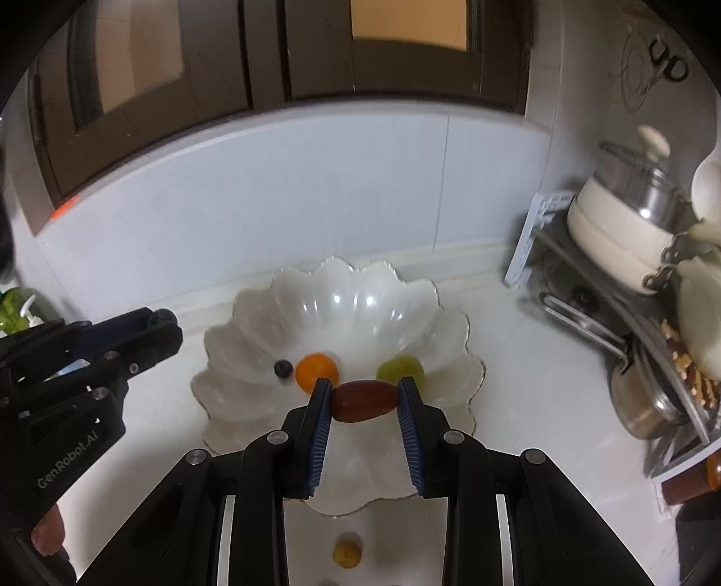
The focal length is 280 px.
- Find the difference in distance from the camera, the spot at (532, 276) versus the spot at (192, 233).
- Approx. 0.119 m
- Find the difference in distance from the camera, the spot at (378, 238) versus the spot at (450, 113).
- Approx. 0.101 m
- Find the difference in distance from the camera, the spot at (363, 313) versus the spot at (339, 475).
- Approx. 0.125 m
- What's the distance to the spot at (363, 249) from the camera position?
- Approx. 0.363 m
- Estimate, in the real 3D scene, the distance from the spot at (450, 113) to the spot at (532, 276).
- Approx. 0.283 m
